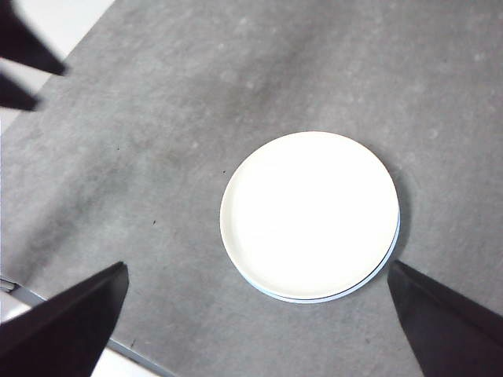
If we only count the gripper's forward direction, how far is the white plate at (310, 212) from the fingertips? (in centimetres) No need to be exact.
29
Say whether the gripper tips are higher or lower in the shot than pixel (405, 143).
lower
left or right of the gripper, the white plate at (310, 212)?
right
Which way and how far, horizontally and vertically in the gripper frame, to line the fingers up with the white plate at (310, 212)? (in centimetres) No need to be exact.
6 right; 11 down
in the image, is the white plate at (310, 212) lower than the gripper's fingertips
no
